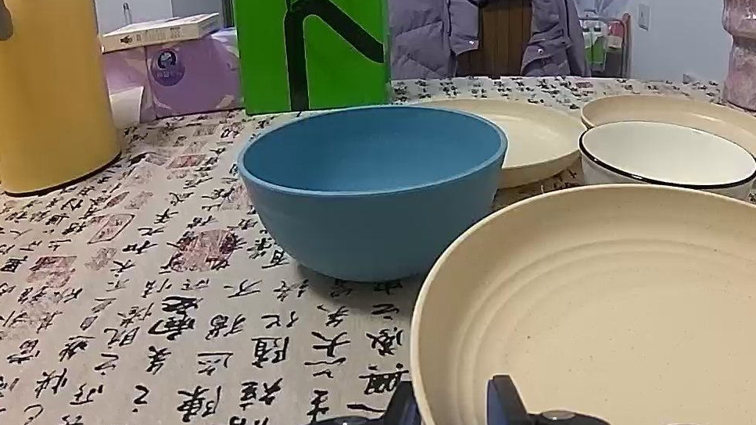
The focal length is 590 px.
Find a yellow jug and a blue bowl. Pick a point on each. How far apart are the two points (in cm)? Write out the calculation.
Yellow jug: at (35, 23), depth ≈ 40.9 cm
Blue bowl: at (335, 204), depth ≈ 26.2 cm
Gap in the image plane ≈ 38.6 cm
Depth gap = 40.9 - 26.2 = 14.7 cm
Total distance = √(gap in the image plane² + depth gap²) = √(38.6² + 14.7²) = 41.3 cm
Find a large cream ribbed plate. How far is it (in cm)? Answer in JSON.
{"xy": [647, 309], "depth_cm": 21.3}
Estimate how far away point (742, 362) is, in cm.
19.4
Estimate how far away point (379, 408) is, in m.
0.242
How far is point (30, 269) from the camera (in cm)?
34.5
